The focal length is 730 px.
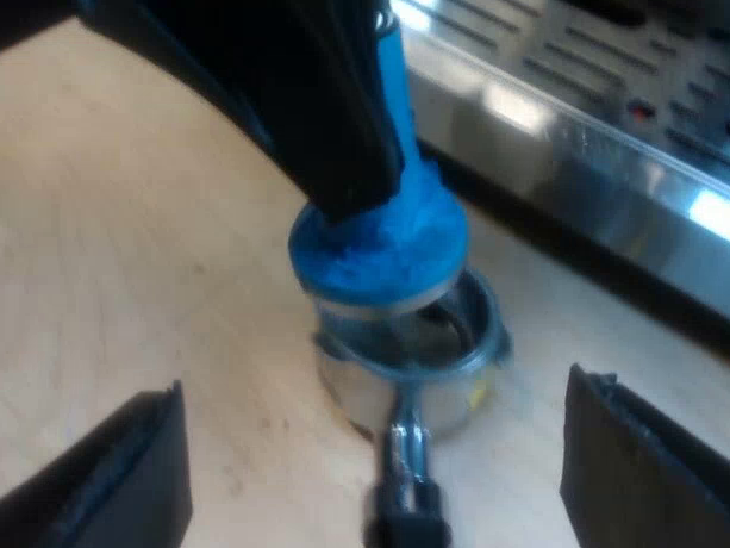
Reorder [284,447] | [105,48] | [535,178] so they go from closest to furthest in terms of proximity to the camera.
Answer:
1. [284,447]
2. [535,178]
3. [105,48]

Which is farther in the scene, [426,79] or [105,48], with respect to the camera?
[105,48]

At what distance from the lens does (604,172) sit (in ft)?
0.857

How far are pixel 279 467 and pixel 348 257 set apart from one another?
0.086 meters

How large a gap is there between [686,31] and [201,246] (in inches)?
8.78

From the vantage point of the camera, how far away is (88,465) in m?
0.083

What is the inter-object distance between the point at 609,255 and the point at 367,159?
0.476 feet

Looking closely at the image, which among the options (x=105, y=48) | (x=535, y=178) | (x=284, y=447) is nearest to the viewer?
(x=284, y=447)

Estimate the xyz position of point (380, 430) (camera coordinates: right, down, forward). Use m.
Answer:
(0.005, 0.051, 0.236)

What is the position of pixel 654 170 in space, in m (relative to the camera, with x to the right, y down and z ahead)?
(0.101, -0.036, 0.257)

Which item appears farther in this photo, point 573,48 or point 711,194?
point 573,48

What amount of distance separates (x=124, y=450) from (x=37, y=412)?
0.605 feet

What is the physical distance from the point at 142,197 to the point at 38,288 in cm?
6.0

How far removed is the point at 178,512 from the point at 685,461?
0.229 feet

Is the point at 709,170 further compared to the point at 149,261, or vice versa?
the point at 149,261

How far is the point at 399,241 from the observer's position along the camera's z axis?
188 mm

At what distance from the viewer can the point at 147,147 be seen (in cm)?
34.0

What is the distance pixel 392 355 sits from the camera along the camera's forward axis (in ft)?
0.738

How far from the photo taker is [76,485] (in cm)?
7.8

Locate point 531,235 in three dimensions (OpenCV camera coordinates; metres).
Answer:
(0.071, -0.016, 0.310)

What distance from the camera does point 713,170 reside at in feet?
0.841

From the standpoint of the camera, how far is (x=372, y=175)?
0.557ft

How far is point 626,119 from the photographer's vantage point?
10.78 inches
